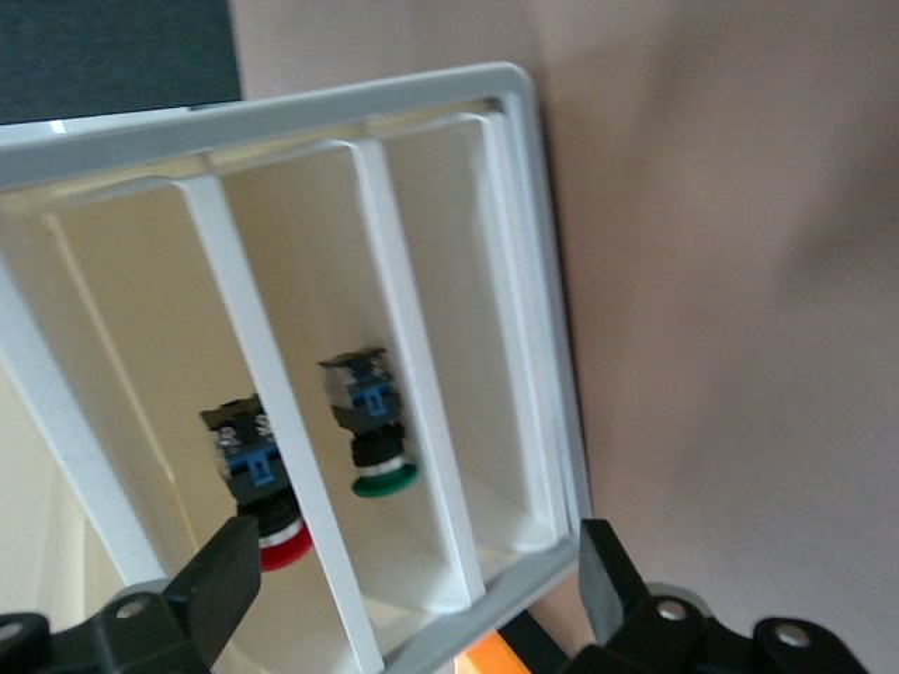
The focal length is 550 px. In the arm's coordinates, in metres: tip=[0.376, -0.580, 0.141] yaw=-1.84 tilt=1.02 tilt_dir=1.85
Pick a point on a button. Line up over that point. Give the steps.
Button: at (263, 492)
Spot straight below the gripper: (701, 376)
Gap right in the image ≈ -0.101 m
Gap up in the image ≈ -0.048 m
Image right, in the arm's axes = (cos(yaw), sin(yaw)) = (cos(-1.84), sin(-1.84)) = (-0.266, -0.964)
Image up, in the arm's axes = (-sin(yaw), cos(yaw)) = (0.964, -0.266)
Move = gap right × image right + gap up × image up = -0.101 × (-0.266, -0.964) + (-0.048) × (0.964, -0.266) = (-0.019, 0.110) m
Goal = tip + move = (0.376, -0.580) + (-0.019, 0.110) = (0.357, -0.470) m
Distance to move = √((-0.019)² + 0.110²) = 0.112 m
Lined up before the move (within 0.02 m)? 0.112 ≥ 0.02, so no
